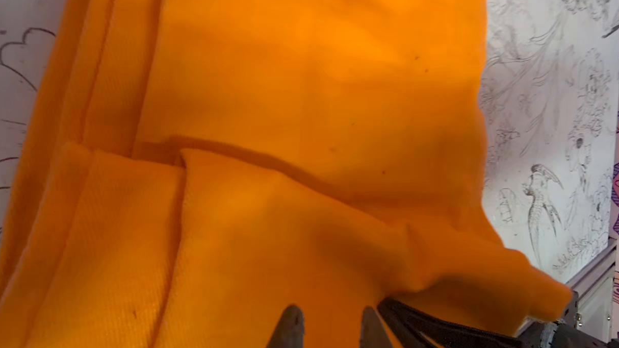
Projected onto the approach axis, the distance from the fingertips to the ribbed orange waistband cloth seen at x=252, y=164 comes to 0.072 metres.
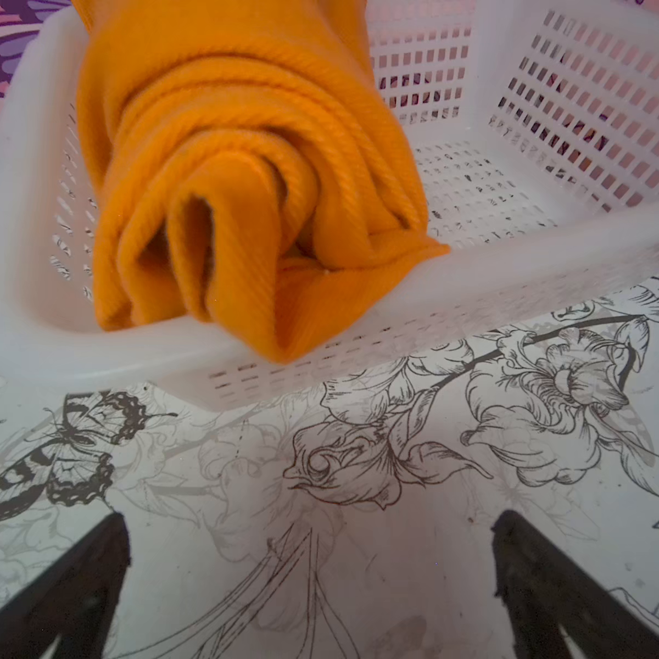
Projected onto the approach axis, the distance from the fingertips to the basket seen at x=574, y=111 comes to 0.243 metres.
